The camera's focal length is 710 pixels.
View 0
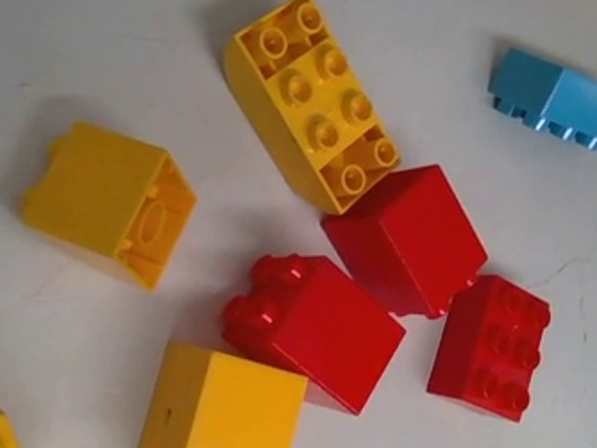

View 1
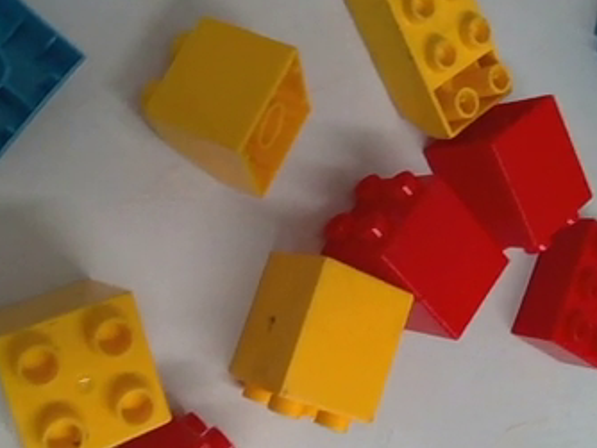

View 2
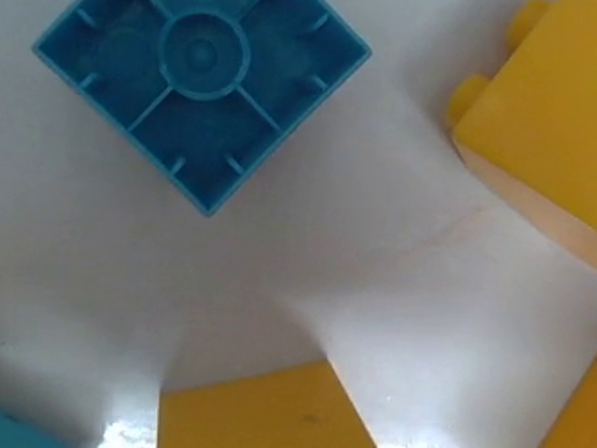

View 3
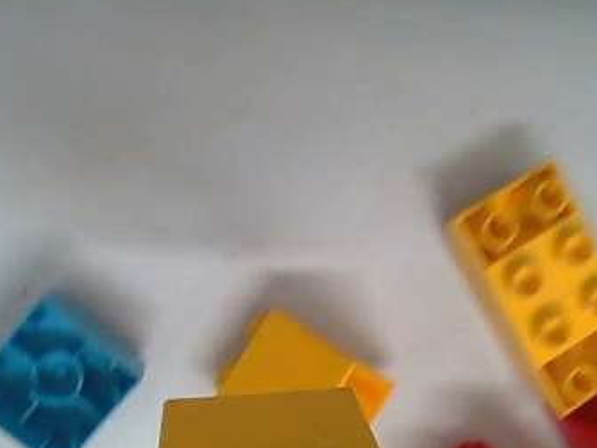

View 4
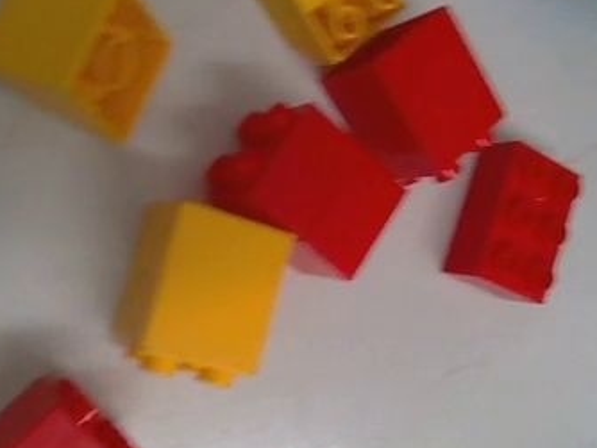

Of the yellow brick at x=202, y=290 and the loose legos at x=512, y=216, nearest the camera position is the yellow brick.
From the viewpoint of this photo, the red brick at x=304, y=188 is 7.3 inches away.
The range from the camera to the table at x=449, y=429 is 9.7 inches.
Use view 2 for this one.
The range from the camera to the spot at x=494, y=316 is 5.2 inches.
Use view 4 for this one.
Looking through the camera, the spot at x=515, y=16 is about 10.2 inches away.
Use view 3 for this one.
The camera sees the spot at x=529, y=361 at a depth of 7.6 inches.
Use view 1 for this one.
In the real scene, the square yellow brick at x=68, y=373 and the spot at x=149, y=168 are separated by 2.7 inches, point to point.
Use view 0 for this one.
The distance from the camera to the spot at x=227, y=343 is 8.6 inches.
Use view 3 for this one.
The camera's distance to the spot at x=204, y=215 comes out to 7.6 inches.
